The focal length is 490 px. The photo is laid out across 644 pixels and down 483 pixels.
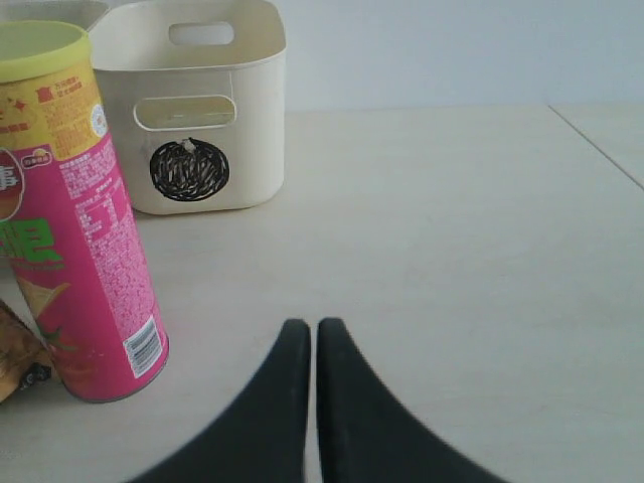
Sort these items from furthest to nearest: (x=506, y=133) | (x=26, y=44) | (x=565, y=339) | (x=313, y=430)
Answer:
(x=506, y=133) → (x=565, y=339) → (x=26, y=44) → (x=313, y=430)

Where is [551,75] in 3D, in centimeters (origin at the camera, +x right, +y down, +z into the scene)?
(29.7, -18.7, 64.3)

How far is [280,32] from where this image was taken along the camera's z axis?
17.02 inches

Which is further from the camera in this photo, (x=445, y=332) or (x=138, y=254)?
(x=445, y=332)

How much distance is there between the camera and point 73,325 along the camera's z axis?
0.825ft

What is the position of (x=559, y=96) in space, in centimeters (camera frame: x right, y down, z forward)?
(31.5, -16.5, 66.0)

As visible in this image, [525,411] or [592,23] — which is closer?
[525,411]

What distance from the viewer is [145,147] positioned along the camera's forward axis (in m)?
0.387

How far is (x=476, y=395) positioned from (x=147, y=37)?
450 mm

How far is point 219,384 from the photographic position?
29.8 centimetres

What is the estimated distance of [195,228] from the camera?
435 millimetres

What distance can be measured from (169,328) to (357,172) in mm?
259

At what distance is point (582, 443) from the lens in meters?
0.265

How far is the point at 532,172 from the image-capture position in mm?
511

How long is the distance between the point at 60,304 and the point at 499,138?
1.621 feet

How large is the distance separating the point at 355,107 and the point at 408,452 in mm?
621

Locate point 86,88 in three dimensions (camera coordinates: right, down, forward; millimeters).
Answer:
(-95, -54, 204)

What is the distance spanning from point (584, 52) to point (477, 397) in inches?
20.47

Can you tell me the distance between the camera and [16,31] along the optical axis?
0.688 feet

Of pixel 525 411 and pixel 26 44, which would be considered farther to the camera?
pixel 525 411

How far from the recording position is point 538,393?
0.290 meters

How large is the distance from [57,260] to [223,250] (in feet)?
0.601

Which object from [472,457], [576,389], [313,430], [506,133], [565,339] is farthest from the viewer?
[506,133]
